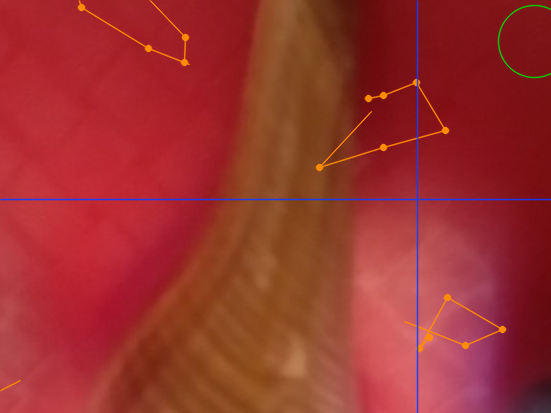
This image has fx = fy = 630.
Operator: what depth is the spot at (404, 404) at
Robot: about 68 mm
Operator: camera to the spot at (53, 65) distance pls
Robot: about 64 mm
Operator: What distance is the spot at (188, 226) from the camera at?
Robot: about 67 mm
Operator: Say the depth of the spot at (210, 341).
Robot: about 62 mm
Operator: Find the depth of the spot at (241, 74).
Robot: about 61 mm
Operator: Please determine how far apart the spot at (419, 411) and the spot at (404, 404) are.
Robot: about 2 mm
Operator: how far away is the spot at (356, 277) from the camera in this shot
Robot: about 64 mm
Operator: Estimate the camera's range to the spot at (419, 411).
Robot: about 68 mm
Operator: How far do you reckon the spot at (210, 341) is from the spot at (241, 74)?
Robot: about 27 mm
